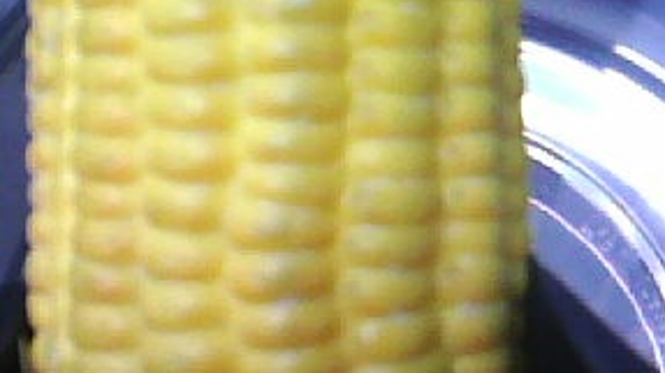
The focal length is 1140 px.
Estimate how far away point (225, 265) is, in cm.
8.8
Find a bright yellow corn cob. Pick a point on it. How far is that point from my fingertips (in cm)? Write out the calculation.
Where the fingertips would meet: pixel (281, 362), depth ≈ 11.7 cm
Bright yellow corn cob: pixel (276, 267), depth ≈ 8.8 cm
Ahead = object depth - fingertip depth = 8.8 - 11.7 = -2.9 cm
Right of the fingertips ≈ -0.1 cm
Down from the fingertips ≈ -1.5 cm
Total distance = sqrt(ahead^2 + right^2 + down^2) = sqrt((-2.9)^2 + (-0.1)^2 + (-1.5)^2) = 3.3 cm
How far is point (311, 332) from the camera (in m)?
0.088
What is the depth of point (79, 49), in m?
0.094
